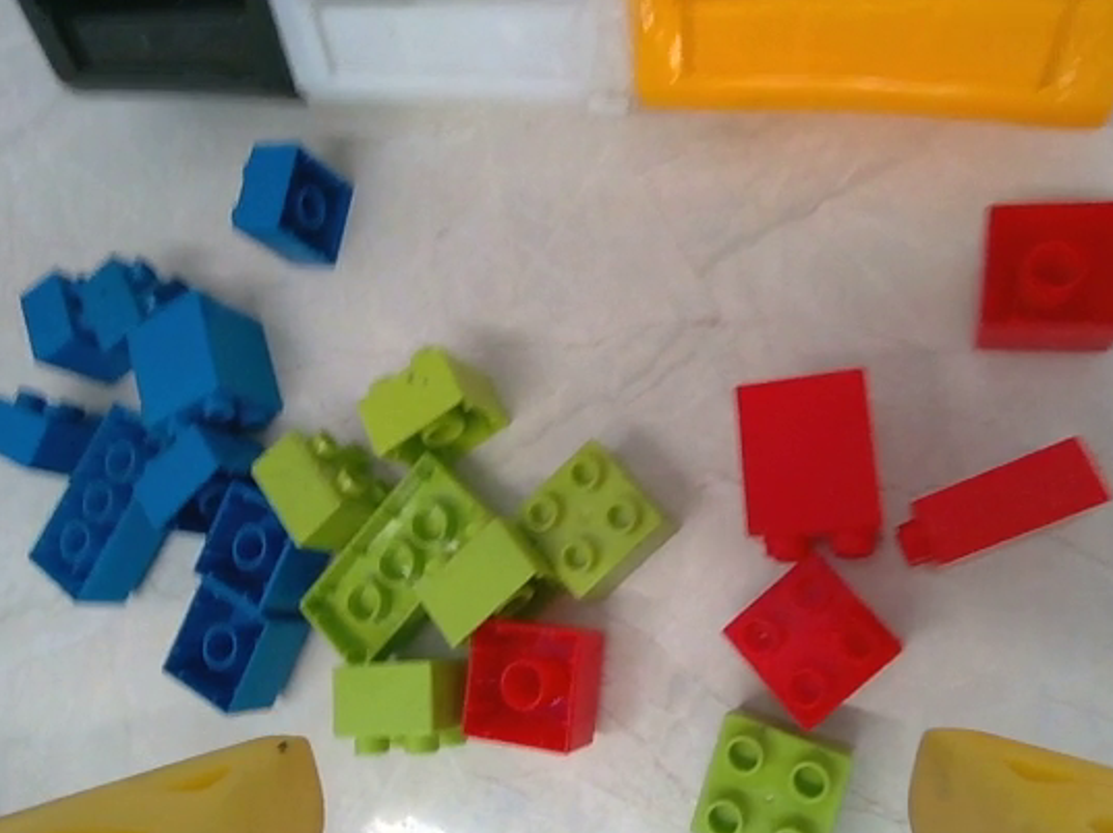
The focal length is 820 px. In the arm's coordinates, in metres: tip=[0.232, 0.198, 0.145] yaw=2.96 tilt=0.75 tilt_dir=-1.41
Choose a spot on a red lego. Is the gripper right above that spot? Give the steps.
Red lego: pixel (535, 684)
Where the gripper would land: (755, 716)
Offset right in the image ≈ -0.058 m
Offset up in the image ≈ 0.008 m
Image right, in the arm's axes = (cos(yaw), sin(yaw)) = (cos(2.96), sin(2.96)) = (-0.984, 0.181)
Image up, in the arm's axes = (-sin(yaw), cos(yaw)) = (-0.181, -0.984)
Move = offset right · image right + offset up · image up = -0.058 · (-0.984, 0.181) + 0.008 · (-0.181, -0.984) = (0.056, -0.018) m
Goal = tip + move = (0.232, 0.198) + (0.056, -0.018) = (0.288, 0.180) m
Distance to move = √(0.056² + (-0.018)²) = 0.059 m
Lined up (within 0.02 m)? 0.059 ≥ 0.02, so no
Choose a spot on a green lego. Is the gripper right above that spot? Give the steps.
Green lego: pixel (776, 794)
Where the gripper would land: (755, 716)
Offset right in the image ≈ 0.003 m
Offset up in the image ≈ -0.019 m
Image right, in the arm's axes = (cos(yaw), sin(yaw)) = (cos(2.96), sin(2.96)) = (-0.984, 0.181)
Image up, in the arm's axes = (-sin(yaw), cos(yaw)) = (-0.181, -0.984)
Move = offset right · image right + offset up · image up = 0.003 · (-0.984, 0.181) + (-0.019) · (-0.181, -0.984) = (0.000, 0.019) m
Goal = tip + move = (0.232, 0.198) + (0.000, 0.019) = (0.232, 0.217) m
Distance to move = √(0.000² + 0.019²) = 0.019 m
Lined up (within 0.02 m)? 0.019 < 0.02, so yes
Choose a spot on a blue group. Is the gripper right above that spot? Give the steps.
Blue group: pixel (144, 487)
Where the gripper would land: (755, 716)
Offset right in the image ≈ -0.191 m
Offset up in the image ≈ 0.070 m
Image right, in the arm's axes = (cos(yaw), sin(yaw)) = (cos(2.96), sin(2.96)) = (-0.984, 0.181)
Image up, in the arm's axes = (-sin(yaw), cos(yaw)) = (-0.181, -0.984)
Move = offset right · image right + offset up · image up = -0.191 · (-0.984, 0.181) + 0.070 · (-0.181, -0.984) = (0.175, -0.103) m
Goal = tip + move = (0.232, 0.198) + (0.175, -0.103) = (0.407, 0.095) m
Distance to move = √(0.175² + (-0.103)²) = 0.203 m
Lined up (within 0.02 m)? 0.203 ≥ 0.02, so no
